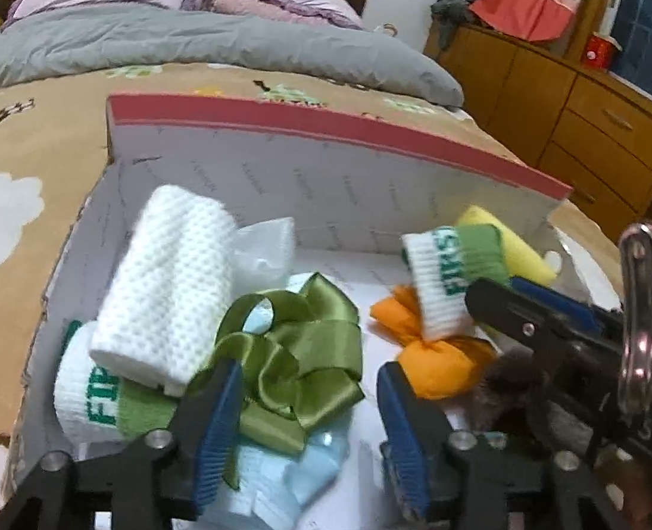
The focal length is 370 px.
<question>Less than 70 mm from the camera: is that where pixel [540, 433] is? Reply YES or NO.</question>
<answer>NO</answer>
<question>Estimate the camera's range to pixel [423, 224]. Use millimeters.</question>
<answer>224 mm</answer>
<question>What's the camera depth reading for pixel [199, 156]? Use millimeters.</question>
<answer>168 mm</answer>
<question>How far does the camera sit from pixel [570, 150]? Use millimeters.</question>
<answer>1175 mm</answer>
<question>Depth of pixel [273, 364] from the viewer? Use millimeters.</question>
<answer>121 mm</answer>
<question>Find the distance between pixel [115, 317] and the camera. Use millimeters.</question>
<answer>100 mm</answer>
<question>Let me know the depth of pixel [139, 195]. Use millimeters.</question>
<answer>177 mm</answer>
<question>Judging from the image, how far is pixel [199, 156] from pixel [115, 317]? Use millimeters.</question>
<answer>97 mm</answer>
